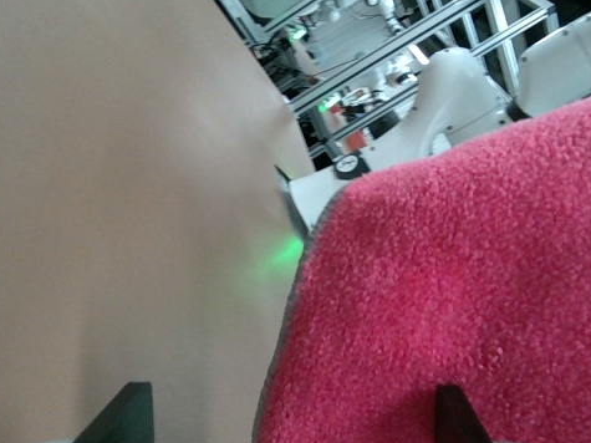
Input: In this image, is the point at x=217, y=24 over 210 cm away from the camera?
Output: No
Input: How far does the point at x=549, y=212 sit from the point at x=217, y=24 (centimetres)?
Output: ~115 cm
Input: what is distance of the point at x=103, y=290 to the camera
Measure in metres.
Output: ~0.31 m
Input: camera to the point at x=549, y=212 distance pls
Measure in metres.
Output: ~0.14 m
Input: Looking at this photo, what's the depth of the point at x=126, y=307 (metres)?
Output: ~0.32 m
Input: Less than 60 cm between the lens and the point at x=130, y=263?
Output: Yes
